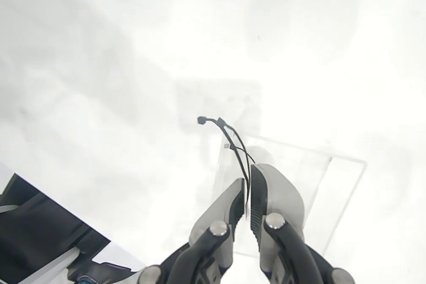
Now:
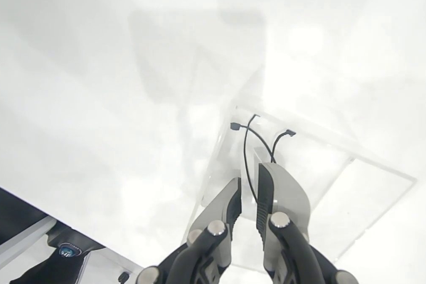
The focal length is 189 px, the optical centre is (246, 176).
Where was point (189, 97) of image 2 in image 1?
[204, 126]
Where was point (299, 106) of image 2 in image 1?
[285, 127]
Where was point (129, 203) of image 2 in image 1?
[155, 213]
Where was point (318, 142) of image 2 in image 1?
[303, 153]
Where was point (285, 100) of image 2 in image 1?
[274, 123]
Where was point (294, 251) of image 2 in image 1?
on the gripper
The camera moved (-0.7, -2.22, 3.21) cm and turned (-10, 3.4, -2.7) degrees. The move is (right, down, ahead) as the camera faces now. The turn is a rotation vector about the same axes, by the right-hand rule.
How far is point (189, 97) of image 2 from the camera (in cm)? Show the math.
In image 1: (204, 126)
Lens distortion: small
Without the rotation = (204, 126) rotated by (10, -3.4, 2.7) degrees = (192, 85)
Disparity in y = 85 - 97 = -12 px
Pixels from centre = 85 - 176 = -91 px
Depth = (focal length · move down - pixels from centre · move ahead) / disparity = (189 · (-2.22) - (-91) · 3.21) / (-12) = (-419.58 - (-292.11)) / (-12) = -127.47 / (-12) = 10.6 cm
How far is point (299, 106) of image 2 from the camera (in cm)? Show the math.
In image 1: (285, 127)
Lens distortion: small
Without the rotation = (285, 127) rotated by (10, -3.4, 2.7) degrees = (279, 92)
Disparity in x = 279 - 299 = -20 px
Pixels from centre = 279 - 246 = 33 px
Depth = (focal length · move right - pixels from centre · move ahead) / disparity = (189 · (-0.7) - 33 · 3.21) / (-20) = (-132.3 - 105.93) / (-20) = -238.23 / (-20) = 11.9 cm
